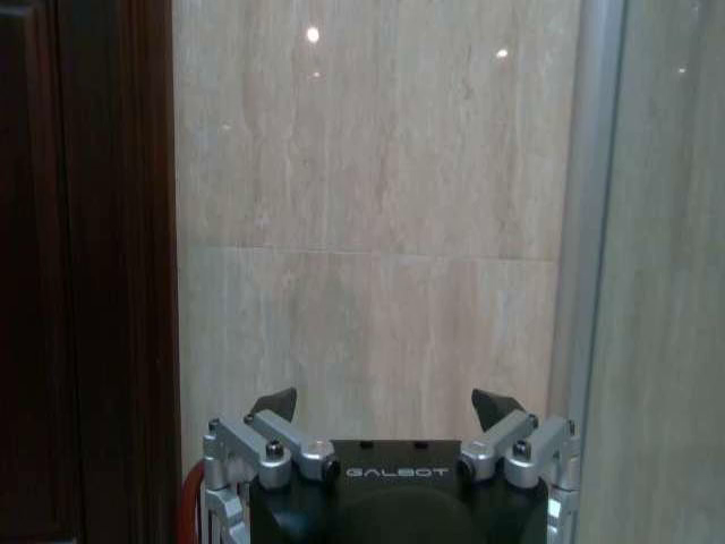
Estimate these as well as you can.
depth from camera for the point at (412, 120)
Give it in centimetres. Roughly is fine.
~45 centimetres
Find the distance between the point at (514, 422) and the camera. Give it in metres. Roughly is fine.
~0.16 metres
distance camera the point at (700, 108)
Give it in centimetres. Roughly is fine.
~51 centimetres
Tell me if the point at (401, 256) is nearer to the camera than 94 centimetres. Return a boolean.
true
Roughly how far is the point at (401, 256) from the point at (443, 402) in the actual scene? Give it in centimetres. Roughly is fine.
~16 centimetres
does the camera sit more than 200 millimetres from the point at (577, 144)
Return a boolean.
true
